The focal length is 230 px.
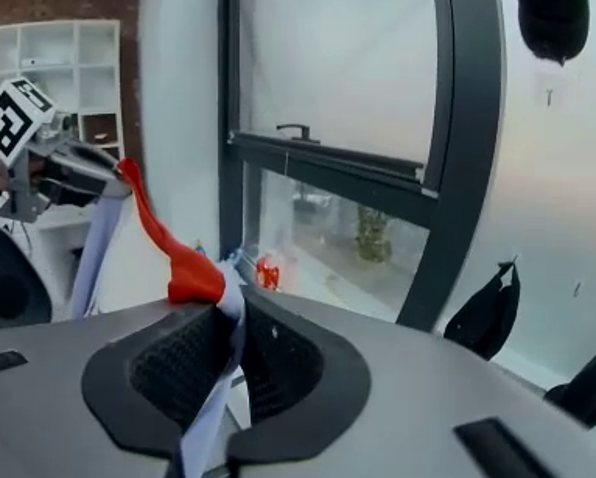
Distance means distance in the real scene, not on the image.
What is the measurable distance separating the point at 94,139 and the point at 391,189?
70.81 inches

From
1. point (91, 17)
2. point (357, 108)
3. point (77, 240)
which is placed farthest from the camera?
point (77, 240)

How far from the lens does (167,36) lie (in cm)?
59.3

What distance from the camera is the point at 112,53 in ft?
3.09

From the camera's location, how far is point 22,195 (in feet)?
0.49

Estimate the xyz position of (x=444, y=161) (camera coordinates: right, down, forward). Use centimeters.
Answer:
(27.0, -12.4, 39.9)

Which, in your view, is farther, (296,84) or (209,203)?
(209,203)

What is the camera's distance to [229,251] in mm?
1235

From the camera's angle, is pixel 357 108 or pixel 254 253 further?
pixel 254 253

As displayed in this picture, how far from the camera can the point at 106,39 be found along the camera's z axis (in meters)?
0.87

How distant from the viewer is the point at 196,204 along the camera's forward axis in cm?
102.3

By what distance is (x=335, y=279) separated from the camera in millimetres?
820

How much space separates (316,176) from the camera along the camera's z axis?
659mm

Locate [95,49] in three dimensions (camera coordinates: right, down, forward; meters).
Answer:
(-1.330, -1.247, 0.849)

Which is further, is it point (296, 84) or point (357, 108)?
point (296, 84)

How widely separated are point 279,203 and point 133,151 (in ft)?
4.45

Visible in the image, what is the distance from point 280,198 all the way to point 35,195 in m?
0.81

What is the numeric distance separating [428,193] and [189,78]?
926 mm

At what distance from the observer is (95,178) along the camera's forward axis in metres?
0.19

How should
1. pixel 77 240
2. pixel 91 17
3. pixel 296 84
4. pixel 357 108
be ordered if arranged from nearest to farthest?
pixel 357 108 → pixel 296 84 → pixel 91 17 → pixel 77 240

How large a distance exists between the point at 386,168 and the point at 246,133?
0.58m

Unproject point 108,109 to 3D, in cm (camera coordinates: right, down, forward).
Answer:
(-128.9, -84.8, 109.6)

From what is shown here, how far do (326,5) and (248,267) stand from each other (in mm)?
1117
